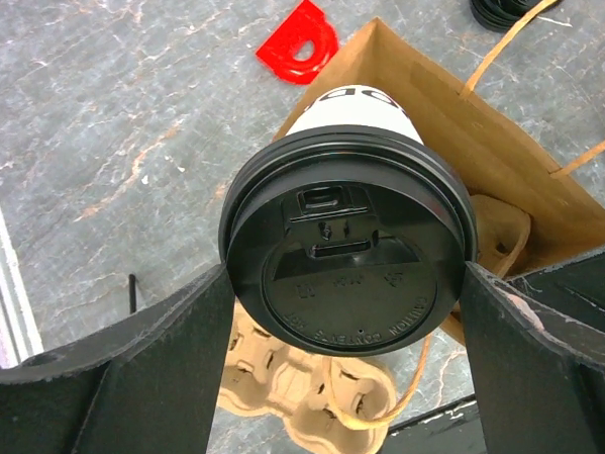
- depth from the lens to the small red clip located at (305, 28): 53.9 cm.
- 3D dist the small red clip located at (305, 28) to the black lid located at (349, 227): 47.7 cm.
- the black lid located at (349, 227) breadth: 8.2 cm.
